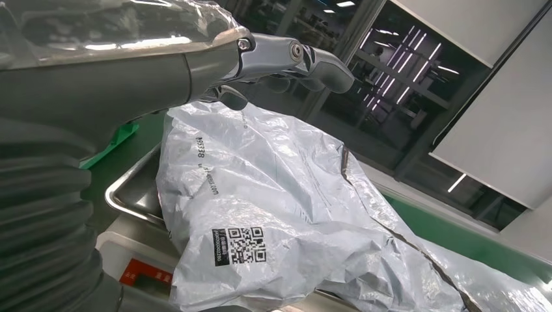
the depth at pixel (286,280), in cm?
18.2 centimeters, roughly.

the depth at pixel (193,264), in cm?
That's 15.6 centimeters.

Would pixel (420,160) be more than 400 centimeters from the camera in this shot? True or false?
False

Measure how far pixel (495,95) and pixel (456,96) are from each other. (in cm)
Somewhere around 29.6 centimeters.

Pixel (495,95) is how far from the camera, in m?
That's 2.437 meters.

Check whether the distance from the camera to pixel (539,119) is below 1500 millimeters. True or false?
False

